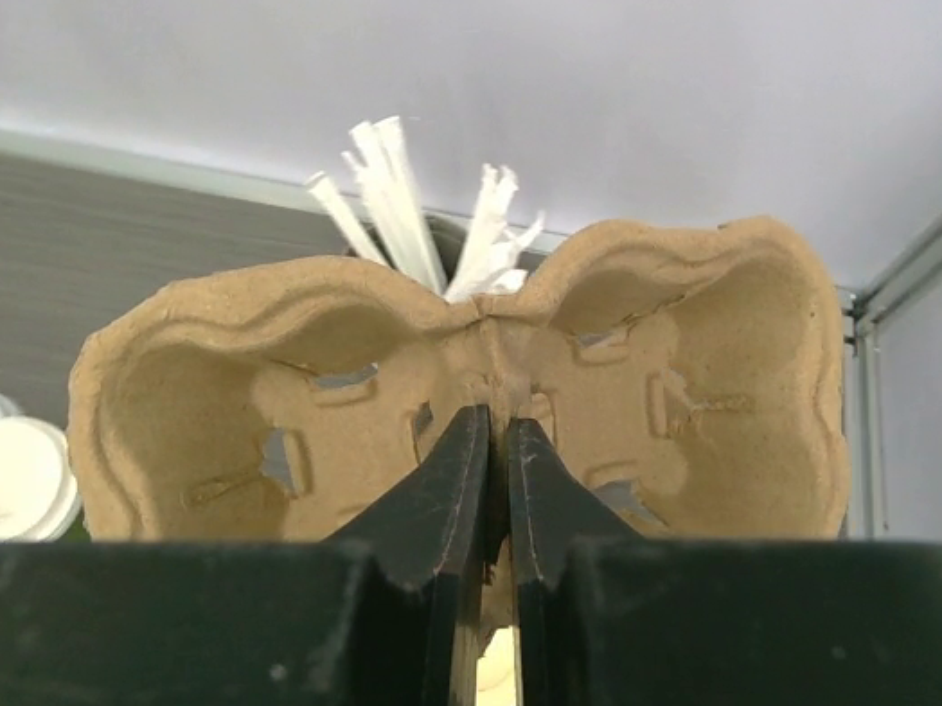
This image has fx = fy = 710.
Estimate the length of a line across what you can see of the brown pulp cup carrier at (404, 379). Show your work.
Physical size: about 18.3 cm
Edges: (70, 380), (840, 378)
Apparent size = sqrt((840 - 70)^2 + (380 - 378)^2) = 770 px
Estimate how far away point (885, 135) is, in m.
0.502
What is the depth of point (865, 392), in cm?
62.4
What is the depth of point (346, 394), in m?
0.187
